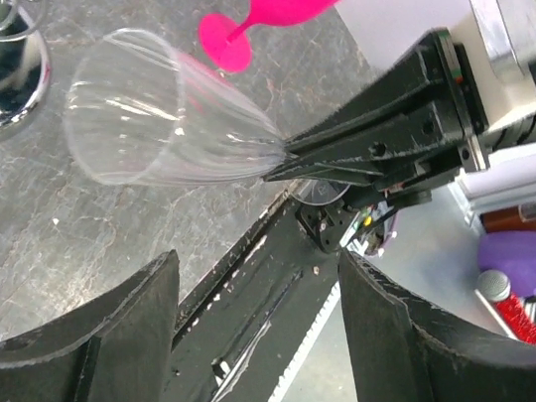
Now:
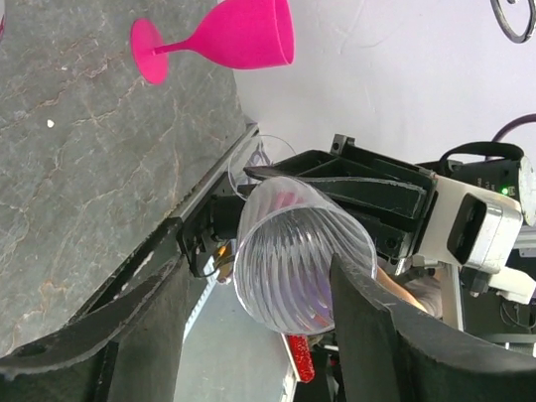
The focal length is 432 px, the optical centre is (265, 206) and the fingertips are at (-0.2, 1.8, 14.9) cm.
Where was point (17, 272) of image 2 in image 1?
[111, 273]
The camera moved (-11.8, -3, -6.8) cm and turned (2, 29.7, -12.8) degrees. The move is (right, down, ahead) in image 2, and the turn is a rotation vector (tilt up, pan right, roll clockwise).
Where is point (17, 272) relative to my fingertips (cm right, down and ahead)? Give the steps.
Match in image 1: (111, 273)
Lens distortion: small
Corrected for the turn = (111, 273) rotated by (-2, -29.7, 12.8) degrees = (-260, 237)
Shift in x = -260 − 17 = -277 px
Pixels from centre = -260 − 265 = -525 px
Depth = (focal length × move right − pixels from centre × move ahead) / shift = (432 × (-11.8) − (-525) × (-6.8)) / (-277) = (-5097.6 − 3570) / (-277) = -8667.6 / (-277) = 31.3 cm
Right of the camera ≈ -18.2 cm
Down from the camera ≈ 4.8 cm
Offset = (right, down, depth) − fingertips = (-18.2, 4.8, 31.3) − (-0.2, 1.8, 14.9) = (-18.0, 3.0, 16.4) cm
Would the fingertips close on that exact spot? no
